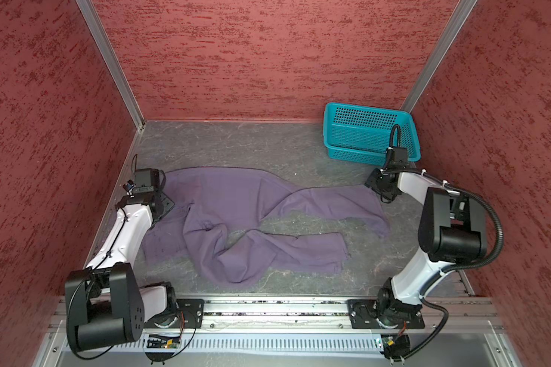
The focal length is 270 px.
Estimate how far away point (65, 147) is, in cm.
78.9
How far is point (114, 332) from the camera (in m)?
0.410
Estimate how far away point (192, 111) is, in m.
1.231
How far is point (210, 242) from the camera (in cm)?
82.4
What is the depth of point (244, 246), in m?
0.843
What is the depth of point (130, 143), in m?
1.215
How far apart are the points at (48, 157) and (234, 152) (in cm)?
61.7
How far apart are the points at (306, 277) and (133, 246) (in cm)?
53.5
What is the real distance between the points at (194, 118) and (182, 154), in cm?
21.7
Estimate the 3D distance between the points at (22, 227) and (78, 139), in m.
0.294
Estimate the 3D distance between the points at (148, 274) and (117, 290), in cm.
45.8
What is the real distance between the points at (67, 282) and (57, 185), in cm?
45.5
